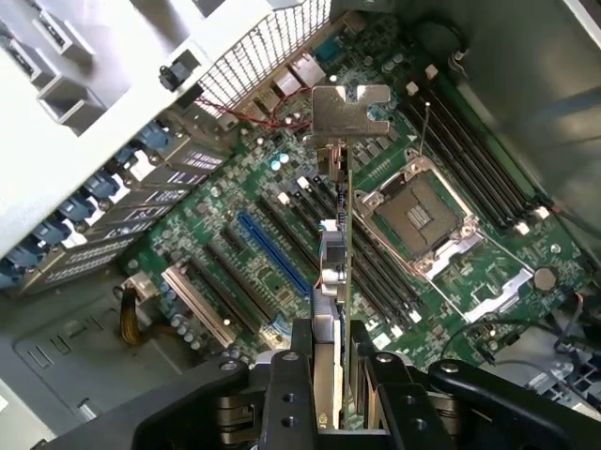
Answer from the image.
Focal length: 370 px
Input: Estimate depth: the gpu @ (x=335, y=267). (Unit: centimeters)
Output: The gpu @ (x=335, y=267) sits about 14.7 centimetres away.
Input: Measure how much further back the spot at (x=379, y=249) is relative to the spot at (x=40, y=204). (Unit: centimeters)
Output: By about 14.7 centimetres.
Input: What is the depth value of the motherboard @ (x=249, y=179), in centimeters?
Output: Estimated at 32.0 centimetres.
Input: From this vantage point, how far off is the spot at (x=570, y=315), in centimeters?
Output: It's about 32.1 centimetres away.
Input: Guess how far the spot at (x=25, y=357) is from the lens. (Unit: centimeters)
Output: I'd say 20.7 centimetres.
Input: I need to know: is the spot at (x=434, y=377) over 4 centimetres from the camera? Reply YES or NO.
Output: YES
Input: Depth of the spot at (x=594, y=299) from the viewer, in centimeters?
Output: The depth is 29.9 centimetres.
